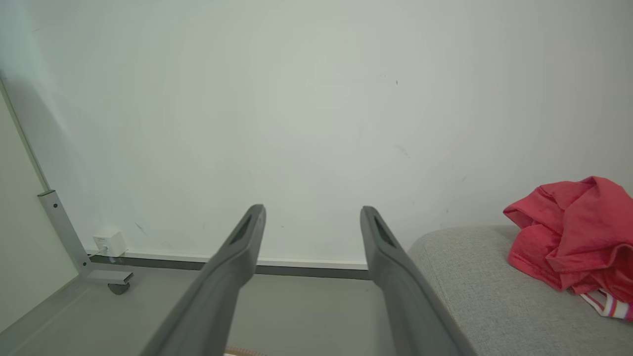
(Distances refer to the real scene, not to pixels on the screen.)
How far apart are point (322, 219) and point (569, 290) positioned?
0.527 m

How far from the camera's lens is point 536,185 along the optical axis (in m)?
0.584

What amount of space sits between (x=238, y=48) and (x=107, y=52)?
1.240ft

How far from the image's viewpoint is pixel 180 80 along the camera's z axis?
24.49 inches

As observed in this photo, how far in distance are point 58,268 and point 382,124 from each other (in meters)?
1.022

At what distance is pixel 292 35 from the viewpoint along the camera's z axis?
1.795 ft

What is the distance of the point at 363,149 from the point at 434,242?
0.938ft

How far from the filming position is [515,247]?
0.310 meters

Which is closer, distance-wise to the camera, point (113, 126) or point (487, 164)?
point (487, 164)

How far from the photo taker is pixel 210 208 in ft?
2.468

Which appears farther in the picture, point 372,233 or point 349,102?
point 349,102

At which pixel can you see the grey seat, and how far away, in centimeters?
(475,291), 29.5 centimeters

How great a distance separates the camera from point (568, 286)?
0.252 m

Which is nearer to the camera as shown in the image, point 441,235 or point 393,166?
point 441,235

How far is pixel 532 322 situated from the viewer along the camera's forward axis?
23.9 centimetres

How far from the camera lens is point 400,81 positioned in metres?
0.547

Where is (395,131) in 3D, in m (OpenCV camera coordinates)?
(0.197, -0.111, 0.589)

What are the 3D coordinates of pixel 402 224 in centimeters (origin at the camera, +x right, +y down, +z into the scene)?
(24.7, 13.4, 68.0)
